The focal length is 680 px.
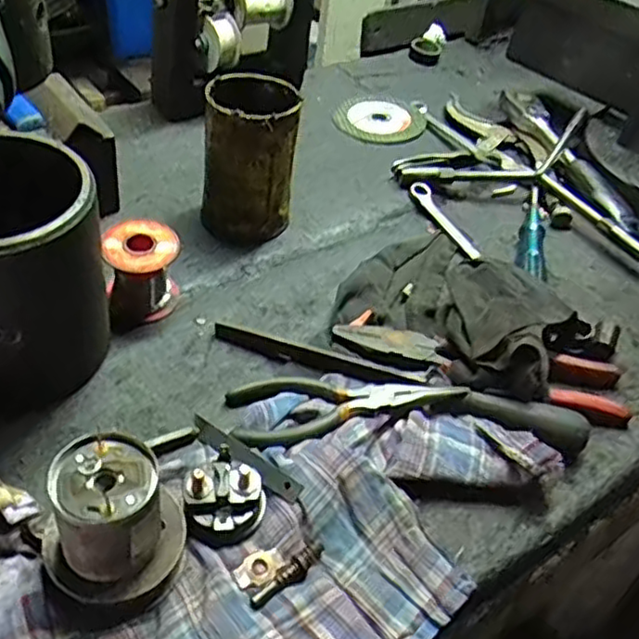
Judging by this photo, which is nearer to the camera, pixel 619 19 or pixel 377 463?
pixel 377 463

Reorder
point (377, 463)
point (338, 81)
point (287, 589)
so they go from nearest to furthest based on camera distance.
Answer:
point (287, 589)
point (377, 463)
point (338, 81)

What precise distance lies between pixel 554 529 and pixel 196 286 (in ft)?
0.988

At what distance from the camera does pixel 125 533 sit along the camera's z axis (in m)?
0.312

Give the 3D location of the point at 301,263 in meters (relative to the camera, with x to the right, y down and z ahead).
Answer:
(-0.015, -0.046, 0.569)

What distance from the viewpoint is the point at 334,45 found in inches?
40.10

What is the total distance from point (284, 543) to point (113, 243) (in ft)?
0.759

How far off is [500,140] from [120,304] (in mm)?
464

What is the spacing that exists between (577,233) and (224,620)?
46.7 centimetres

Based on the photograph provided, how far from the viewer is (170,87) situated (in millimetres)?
682

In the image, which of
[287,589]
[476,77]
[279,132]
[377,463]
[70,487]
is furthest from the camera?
[476,77]

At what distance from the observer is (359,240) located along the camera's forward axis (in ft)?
1.966

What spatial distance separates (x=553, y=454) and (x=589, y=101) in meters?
0.511

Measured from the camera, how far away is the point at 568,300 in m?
0.579

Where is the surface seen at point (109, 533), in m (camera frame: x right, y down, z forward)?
(-0.097, 0.099, 0.312)

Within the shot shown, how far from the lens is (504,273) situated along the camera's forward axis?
20.27 inches

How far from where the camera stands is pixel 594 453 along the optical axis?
0.455m

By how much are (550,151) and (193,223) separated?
0.384 meters

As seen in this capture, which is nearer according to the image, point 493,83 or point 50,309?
point 50,309

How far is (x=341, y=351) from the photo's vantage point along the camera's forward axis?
1.578 feet

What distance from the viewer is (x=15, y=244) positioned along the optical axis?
33.7 cm

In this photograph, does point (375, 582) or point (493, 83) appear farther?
point (493, 83)

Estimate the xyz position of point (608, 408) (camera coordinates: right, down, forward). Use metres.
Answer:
(0.194, 0.060, 0.470)
